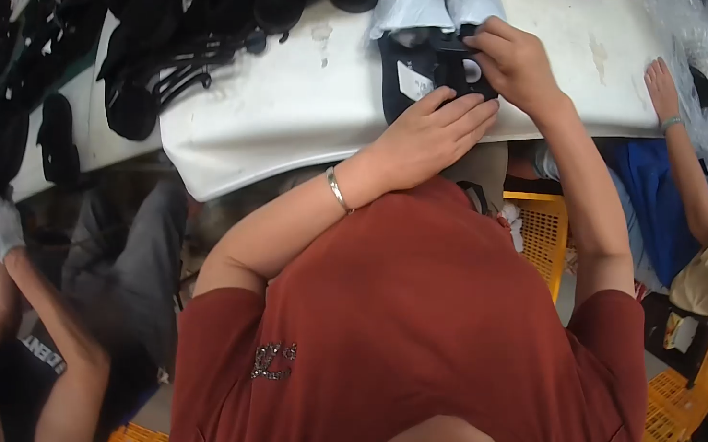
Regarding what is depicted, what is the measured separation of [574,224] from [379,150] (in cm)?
26.2

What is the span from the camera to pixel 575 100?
36.6 cm

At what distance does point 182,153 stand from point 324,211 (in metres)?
0.280

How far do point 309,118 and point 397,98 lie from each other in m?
0.128

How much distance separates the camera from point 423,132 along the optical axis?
0.298 m

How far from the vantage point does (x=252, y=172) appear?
45.0 centimetres

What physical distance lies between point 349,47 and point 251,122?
18.1 cm

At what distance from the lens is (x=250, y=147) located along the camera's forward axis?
42.0cm

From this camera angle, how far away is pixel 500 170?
1.777 ft

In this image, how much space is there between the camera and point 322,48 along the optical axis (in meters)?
0.379

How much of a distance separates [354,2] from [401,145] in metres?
0.244

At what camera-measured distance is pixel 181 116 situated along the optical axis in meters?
0.393

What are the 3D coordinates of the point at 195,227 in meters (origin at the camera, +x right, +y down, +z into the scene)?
(-0.781, 0.037, 1.307)

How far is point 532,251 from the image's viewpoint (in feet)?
3.400

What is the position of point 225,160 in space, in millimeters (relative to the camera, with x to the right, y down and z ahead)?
(-204, -93, 428)

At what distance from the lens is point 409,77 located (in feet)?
1.021

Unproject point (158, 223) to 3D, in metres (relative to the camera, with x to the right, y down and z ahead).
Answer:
(-0.439, 0.009, 0.559)

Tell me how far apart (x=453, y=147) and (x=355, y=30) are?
24.0 centimetres
